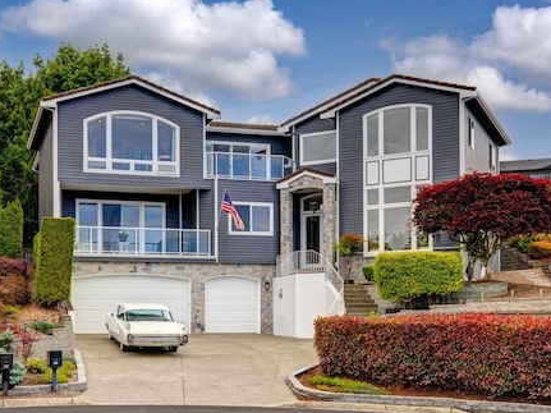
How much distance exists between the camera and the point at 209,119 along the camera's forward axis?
33.6 m

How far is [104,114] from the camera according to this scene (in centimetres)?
3217

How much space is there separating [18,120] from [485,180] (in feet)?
85.8

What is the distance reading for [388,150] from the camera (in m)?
32.6

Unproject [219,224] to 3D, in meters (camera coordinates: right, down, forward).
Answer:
(-2.06, 0.66, 33.06)

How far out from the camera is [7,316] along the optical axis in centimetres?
2429

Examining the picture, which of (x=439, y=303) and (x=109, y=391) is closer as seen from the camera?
(x=109, y=391)

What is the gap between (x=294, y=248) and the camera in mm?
35052

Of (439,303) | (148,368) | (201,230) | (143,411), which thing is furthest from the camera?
(201,230)

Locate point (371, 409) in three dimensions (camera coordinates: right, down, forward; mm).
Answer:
(1908, 4044, 18001)

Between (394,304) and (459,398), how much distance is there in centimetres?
1024

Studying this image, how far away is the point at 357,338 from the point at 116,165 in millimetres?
15001

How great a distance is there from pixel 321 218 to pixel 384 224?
8.81 feet

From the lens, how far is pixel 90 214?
3357 centimetres

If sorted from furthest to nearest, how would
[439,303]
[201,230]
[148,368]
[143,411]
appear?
[201,230], [439,303], [148,368], [143,411]

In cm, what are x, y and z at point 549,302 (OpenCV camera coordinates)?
(715, 250, 2363)

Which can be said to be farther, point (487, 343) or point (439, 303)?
point (439, 303)

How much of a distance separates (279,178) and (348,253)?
420 cm

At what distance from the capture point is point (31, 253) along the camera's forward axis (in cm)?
3864

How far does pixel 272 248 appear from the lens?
110 feet

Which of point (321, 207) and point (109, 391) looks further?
point (321, 207)

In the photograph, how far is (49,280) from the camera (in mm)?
26281

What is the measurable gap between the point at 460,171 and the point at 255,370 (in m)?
12.4
